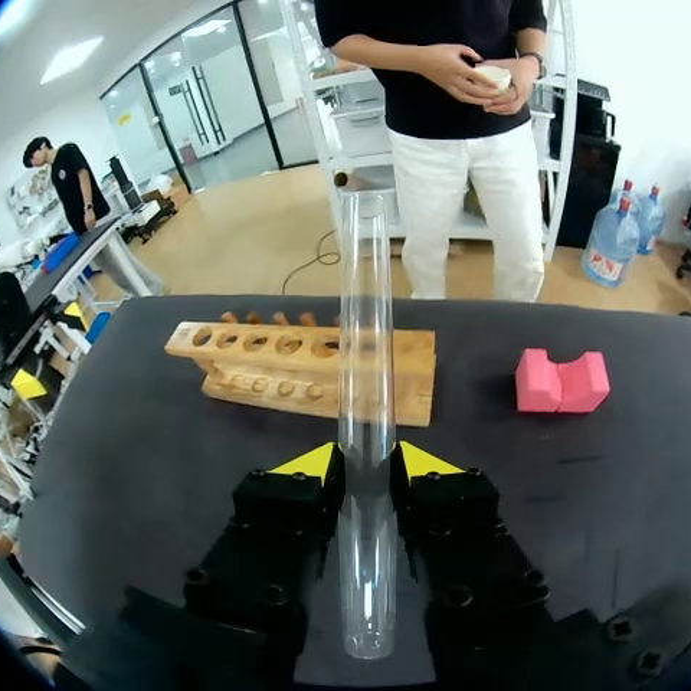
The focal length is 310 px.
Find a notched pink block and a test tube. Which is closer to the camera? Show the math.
Notched pink block: at (585, 377), depth ≈ 21.7 cm
Test tube: at (367, 524), depth ≈ 9.3 cm
Comparison: 9.3 < 21.7
Answer: test tube
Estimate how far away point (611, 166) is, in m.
1.039
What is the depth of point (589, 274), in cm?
132.9
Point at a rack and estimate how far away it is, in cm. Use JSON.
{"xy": [470, 226], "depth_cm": 145.5}
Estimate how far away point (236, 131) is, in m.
2.765
